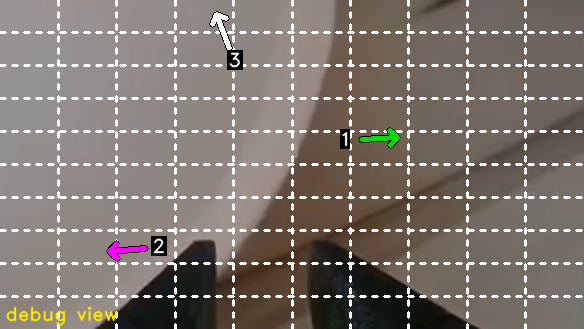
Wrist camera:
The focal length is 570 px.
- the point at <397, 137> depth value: 0.13 m
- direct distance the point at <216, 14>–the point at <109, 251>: 0.06 m
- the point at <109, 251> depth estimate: 0.13 m
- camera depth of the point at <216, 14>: 0.13 m
